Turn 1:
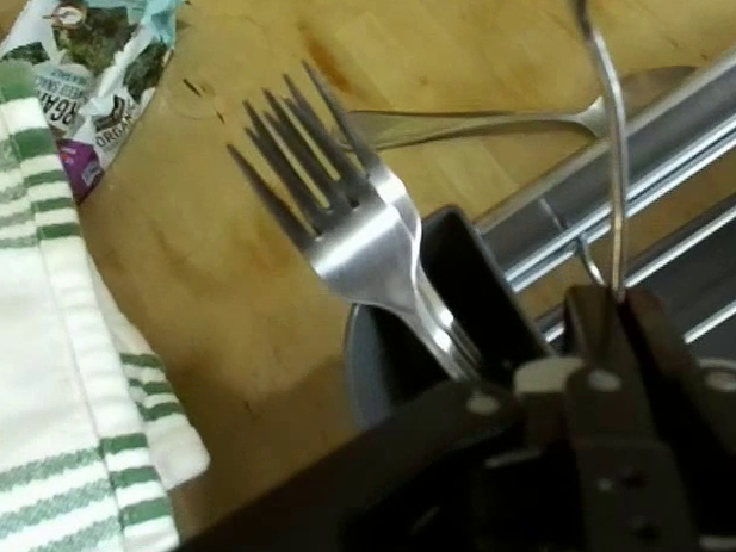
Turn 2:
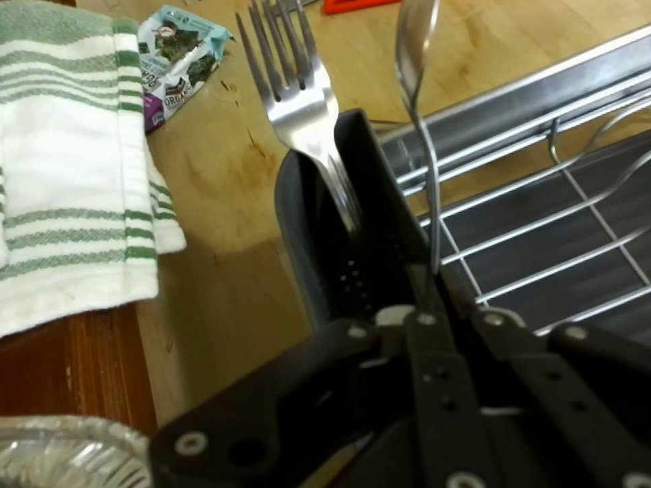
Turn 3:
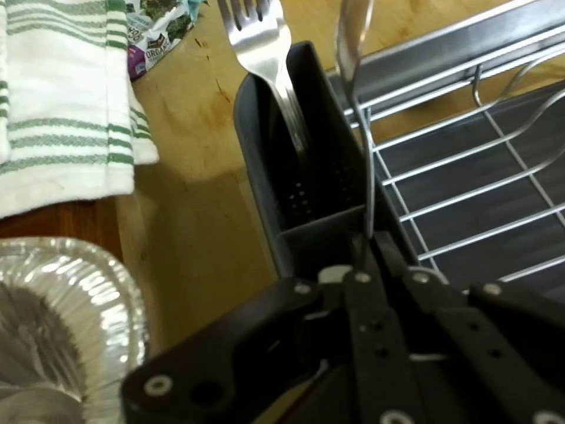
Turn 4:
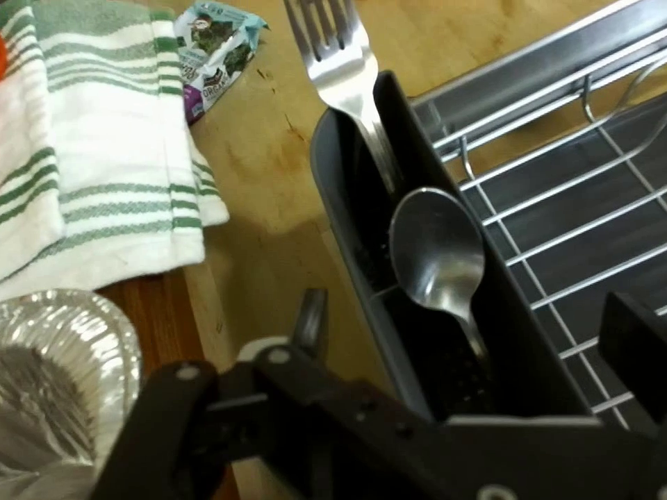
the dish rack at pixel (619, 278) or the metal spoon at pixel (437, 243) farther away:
dish rack
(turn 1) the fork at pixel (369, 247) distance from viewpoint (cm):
22.6
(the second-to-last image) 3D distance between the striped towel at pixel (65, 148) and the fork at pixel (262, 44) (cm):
12.1
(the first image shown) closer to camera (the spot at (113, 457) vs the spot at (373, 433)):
spot at (373, 433)
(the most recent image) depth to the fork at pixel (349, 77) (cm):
23.3
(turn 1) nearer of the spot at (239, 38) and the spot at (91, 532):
spot at (91, 532)
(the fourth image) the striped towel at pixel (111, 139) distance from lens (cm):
28.1
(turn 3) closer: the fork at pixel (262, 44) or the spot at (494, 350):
spot at (494, 350)
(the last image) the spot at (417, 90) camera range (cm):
44.5
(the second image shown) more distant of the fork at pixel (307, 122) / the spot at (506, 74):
spot at (506, 74)
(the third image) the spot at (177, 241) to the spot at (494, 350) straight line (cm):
32.8
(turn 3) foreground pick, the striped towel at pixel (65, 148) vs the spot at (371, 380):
spot at (371, 380)
